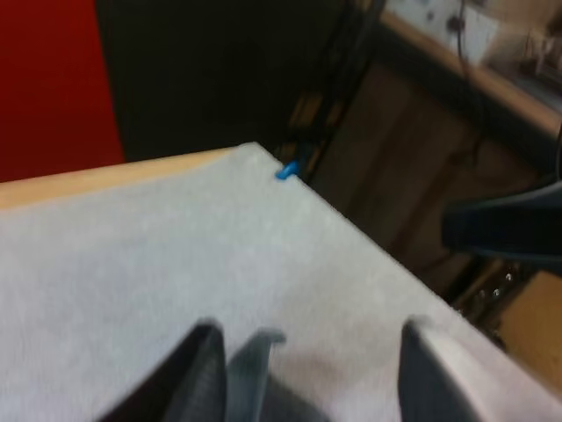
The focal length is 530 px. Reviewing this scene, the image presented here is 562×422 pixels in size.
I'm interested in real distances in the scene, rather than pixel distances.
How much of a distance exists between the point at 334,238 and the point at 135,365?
0.270 m

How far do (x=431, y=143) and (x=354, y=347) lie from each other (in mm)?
925

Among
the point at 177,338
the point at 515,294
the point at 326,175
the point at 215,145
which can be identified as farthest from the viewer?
the point at 326,175

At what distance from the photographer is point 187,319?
41.0 centimetres

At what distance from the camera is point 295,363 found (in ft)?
1.379

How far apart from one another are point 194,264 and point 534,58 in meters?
0.886

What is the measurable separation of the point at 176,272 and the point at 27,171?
2.141 ft

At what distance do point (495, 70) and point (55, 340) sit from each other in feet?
3.258

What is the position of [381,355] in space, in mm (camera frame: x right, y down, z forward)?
(77, 117, 466)

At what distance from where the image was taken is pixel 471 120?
1162 millimetres

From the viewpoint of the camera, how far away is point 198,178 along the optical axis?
555 mm

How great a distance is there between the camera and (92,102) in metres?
0.940

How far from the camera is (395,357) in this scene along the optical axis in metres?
0.470

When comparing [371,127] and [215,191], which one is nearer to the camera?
[215,191]

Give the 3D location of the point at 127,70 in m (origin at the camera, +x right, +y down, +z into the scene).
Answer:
(-0.290, -0.263, 0.944)

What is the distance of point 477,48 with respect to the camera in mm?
1058

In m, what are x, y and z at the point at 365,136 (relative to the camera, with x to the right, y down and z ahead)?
(0.195, -0.225, 1.437)

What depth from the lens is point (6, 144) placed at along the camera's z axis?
34.85 inches

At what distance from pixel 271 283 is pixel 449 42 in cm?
80.9

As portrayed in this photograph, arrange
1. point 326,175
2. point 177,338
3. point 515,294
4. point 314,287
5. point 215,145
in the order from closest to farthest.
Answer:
1. point 177,338
2. point 314,287
3. point 515,294
4. point 215,145
5. point 326,175

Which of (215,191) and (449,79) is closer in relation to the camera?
(215,191)

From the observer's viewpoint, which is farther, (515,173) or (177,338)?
(515,173)

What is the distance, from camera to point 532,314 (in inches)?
64.55
